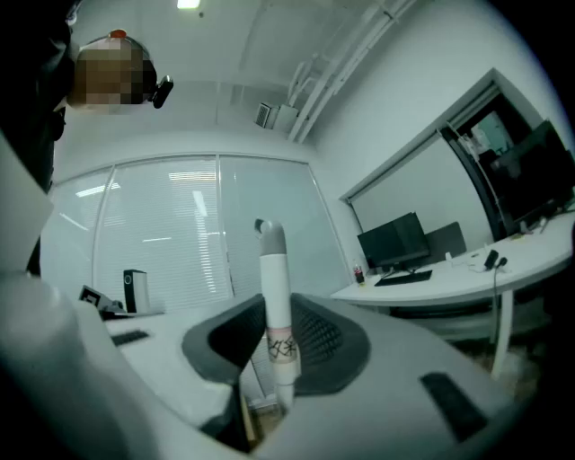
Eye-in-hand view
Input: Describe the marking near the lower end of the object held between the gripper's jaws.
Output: Dark scribble-like line design
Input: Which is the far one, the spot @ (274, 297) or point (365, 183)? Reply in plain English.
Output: Depth comparison of the spot @ (274, 297) and point (365, 183): the farther is point (365, 183).
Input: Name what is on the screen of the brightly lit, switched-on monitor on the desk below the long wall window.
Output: Nothing; that monitor's screen is dark
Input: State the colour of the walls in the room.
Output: The walls are white.
